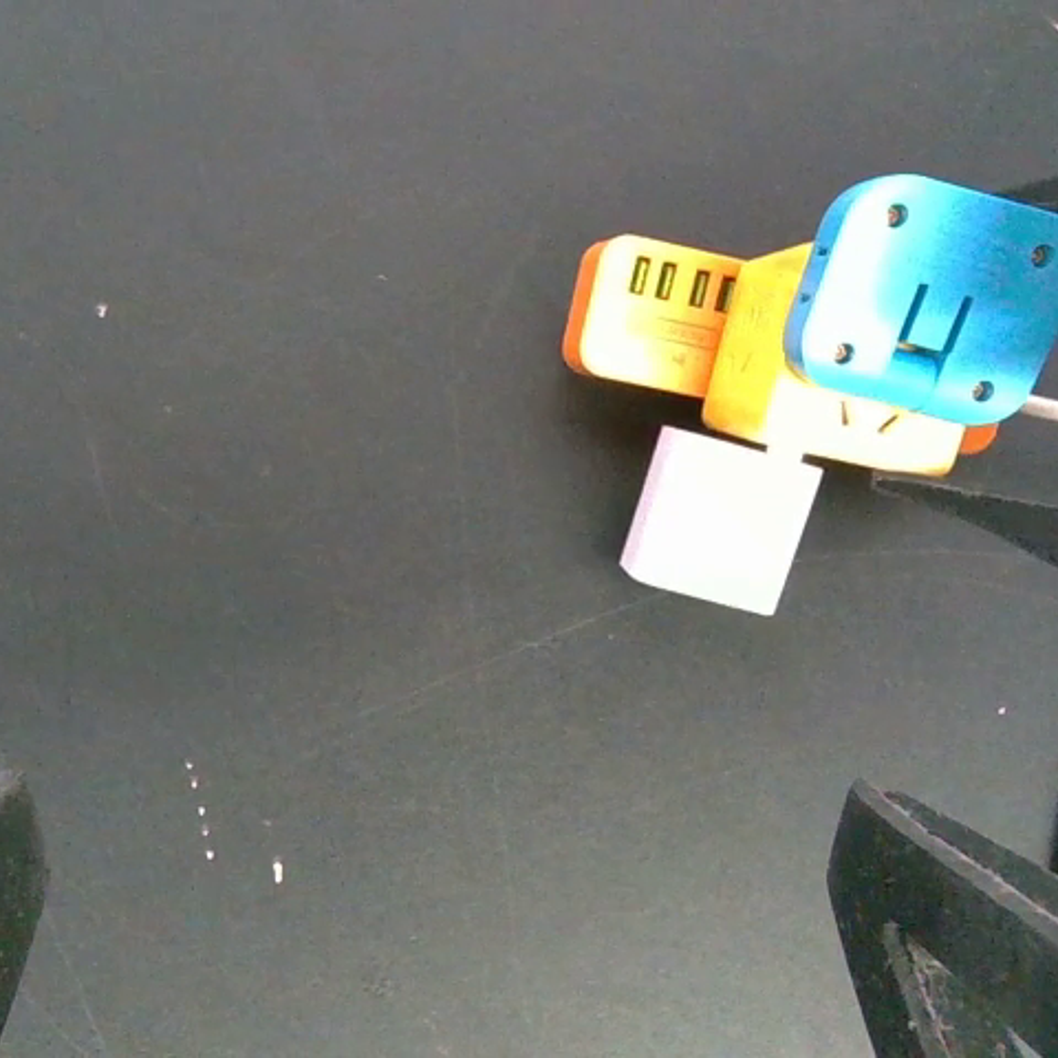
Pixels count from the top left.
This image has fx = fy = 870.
### the white plug @ <724, 508>, width
Reply in plain English.
I'd estimate 5.0 cm.

### the blue plug @ <940, 287>, width
Reply in plain English.
I'd estimate 6.6 cm.

### distance camera the blue plug @ <940, 287>
Reply in plain English.
About 21.9 cm from the camera.

